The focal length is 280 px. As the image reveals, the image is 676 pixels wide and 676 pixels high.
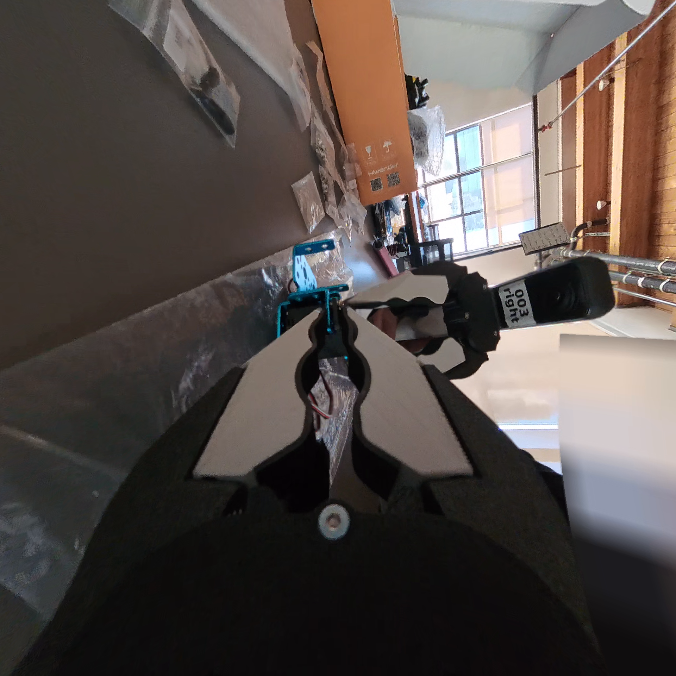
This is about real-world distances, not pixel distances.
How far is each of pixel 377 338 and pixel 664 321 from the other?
4802 millimetres

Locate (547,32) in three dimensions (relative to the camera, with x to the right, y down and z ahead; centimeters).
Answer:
(36.3, -52.9, 49.1)

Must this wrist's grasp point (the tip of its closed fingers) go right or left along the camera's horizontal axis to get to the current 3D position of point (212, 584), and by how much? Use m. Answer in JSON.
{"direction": "left", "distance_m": 0.019}

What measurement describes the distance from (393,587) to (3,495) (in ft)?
0.289

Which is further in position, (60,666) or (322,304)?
(322,304)

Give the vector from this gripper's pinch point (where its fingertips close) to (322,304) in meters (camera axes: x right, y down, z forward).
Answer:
(-0.009, -0.004, 0.003)

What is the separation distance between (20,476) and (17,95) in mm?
99

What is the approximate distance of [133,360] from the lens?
9.6 cm

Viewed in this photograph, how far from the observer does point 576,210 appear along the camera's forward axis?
4613 millimetres

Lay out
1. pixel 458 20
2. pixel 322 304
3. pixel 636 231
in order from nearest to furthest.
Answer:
pixel 322 304
pixel 458 20
pixel 636 231

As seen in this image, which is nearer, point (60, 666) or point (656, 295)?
point (60, 666)

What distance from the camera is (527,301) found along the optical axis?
23.3 centimetres

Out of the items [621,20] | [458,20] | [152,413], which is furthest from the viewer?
[458,20]

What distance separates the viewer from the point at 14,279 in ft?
0.234

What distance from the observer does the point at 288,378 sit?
3.52 inches

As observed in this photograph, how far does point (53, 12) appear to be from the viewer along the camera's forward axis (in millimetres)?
86

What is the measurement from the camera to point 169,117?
122mm

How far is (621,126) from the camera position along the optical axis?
344.4cm

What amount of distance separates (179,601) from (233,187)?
17.1 centimetres

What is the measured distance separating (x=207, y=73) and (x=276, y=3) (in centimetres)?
16.0

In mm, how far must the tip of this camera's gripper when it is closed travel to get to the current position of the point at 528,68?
720

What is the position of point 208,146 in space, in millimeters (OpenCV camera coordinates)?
(-65, -95, 141)

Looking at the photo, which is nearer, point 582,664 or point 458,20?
point 582,664

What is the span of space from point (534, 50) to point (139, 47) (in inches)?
28.46

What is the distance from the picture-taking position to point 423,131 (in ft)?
1.815

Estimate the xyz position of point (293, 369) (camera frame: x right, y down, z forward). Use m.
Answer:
(-0.015, 0.010, 0.093)

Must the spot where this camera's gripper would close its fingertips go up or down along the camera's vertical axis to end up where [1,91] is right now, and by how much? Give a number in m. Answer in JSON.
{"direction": "up", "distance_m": 0.049}
